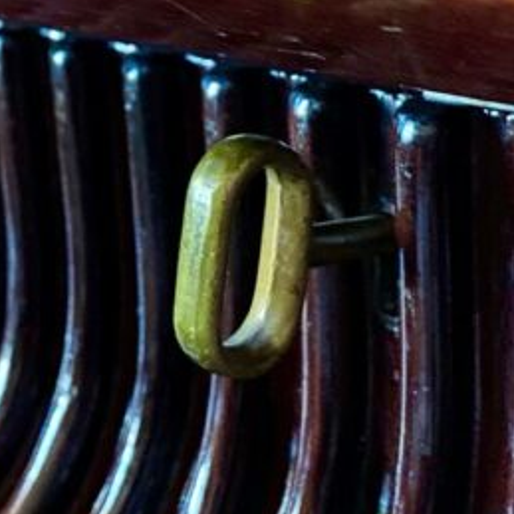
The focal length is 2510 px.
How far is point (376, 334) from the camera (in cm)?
32.1
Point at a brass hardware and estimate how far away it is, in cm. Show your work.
Location: (272, 255)
Opposite edges: (215, 372), (290, 149)
Span in the image = sqrt((290 - 215)**2 + (372 - 149)**2) = 235 px
Actual span ~ 2.6 cm
Depth = focal length * actual span / span in the image = 2510 * 2.6 / 235 = 27.8 cm
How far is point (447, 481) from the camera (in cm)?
31.4
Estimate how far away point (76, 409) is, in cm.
36.5
